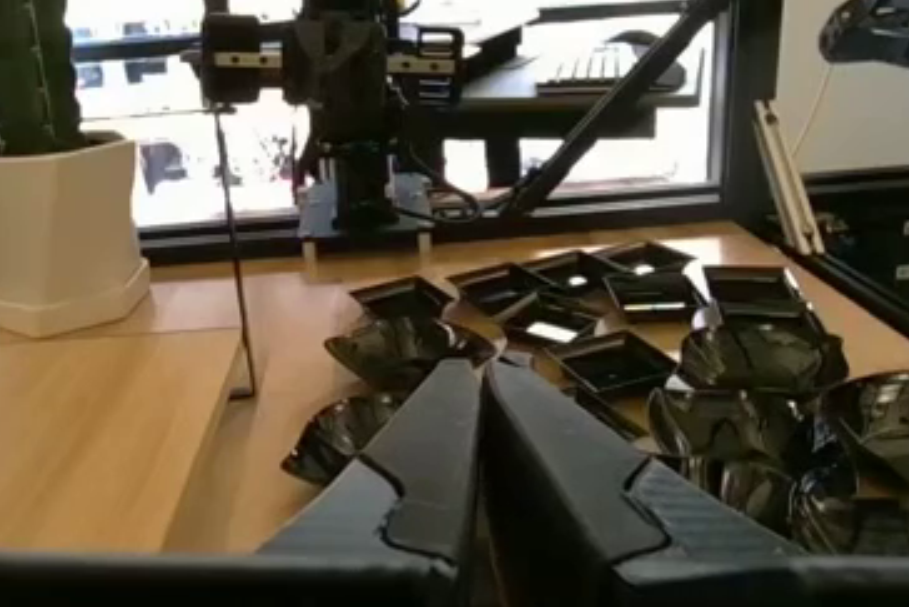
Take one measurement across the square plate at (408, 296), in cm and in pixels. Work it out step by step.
True span ≈ 7.4 cm
Edge pixels: (355, 297), (453, 297)
Span in pixels = 453 - 355 = 98 px
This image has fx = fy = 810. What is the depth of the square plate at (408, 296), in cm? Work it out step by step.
Distance = focal length * true span / span in pixels = 810 * 7.4 / 98 = 61.2 cm
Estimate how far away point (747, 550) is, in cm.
5.7
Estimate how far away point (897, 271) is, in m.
0.780
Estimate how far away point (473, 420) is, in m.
0.084
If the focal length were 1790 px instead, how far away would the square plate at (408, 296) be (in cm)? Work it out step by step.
Distance = focal length * true span / span in pixels = 1790 * 7.4 / 98 = 135.2 cm
